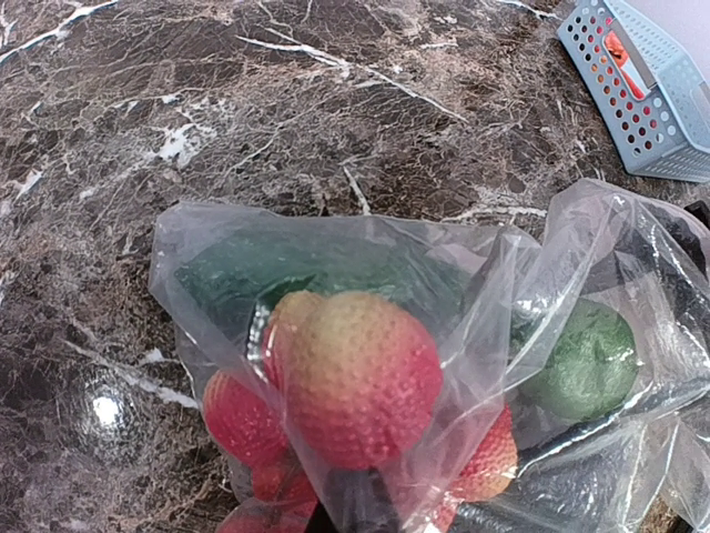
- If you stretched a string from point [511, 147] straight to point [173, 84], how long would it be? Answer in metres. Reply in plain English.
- roughly 0.236 meters
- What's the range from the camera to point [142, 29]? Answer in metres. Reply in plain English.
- Around 0.201 meters.
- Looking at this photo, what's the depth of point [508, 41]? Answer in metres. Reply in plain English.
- 0.302 meters from the camera.
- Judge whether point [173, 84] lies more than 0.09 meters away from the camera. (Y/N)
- Y
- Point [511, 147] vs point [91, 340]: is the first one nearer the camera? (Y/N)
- N
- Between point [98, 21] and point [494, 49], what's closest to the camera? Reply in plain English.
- Point [98, 21] is nearer the lens.
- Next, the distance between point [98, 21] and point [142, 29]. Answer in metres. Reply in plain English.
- That's roughly 0.041 meters.
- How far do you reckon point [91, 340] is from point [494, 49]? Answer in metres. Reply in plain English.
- About 0.372 meters, straight-line.
